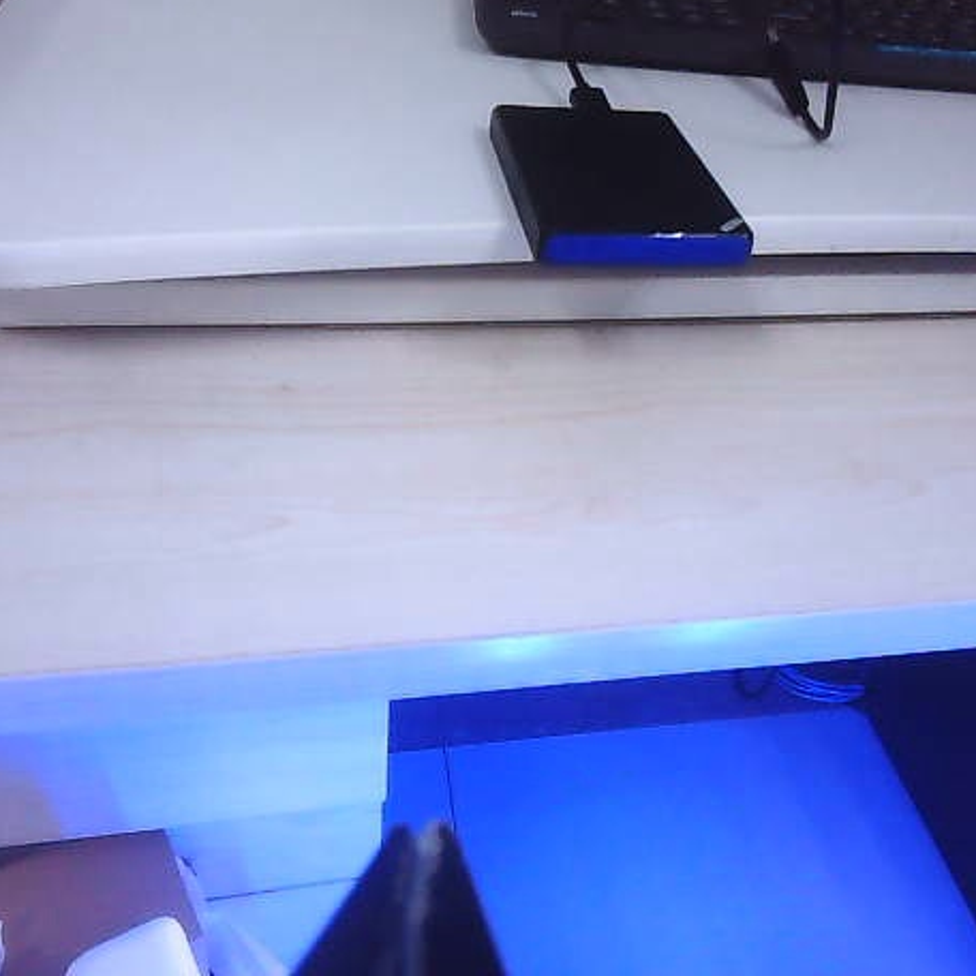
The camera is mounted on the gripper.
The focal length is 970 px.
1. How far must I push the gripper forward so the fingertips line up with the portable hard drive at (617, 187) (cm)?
31.0
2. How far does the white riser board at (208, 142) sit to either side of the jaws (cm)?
left by 11.9
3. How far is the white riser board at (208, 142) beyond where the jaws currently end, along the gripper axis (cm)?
33.6
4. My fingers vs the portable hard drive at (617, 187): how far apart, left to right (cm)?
right by 4.2
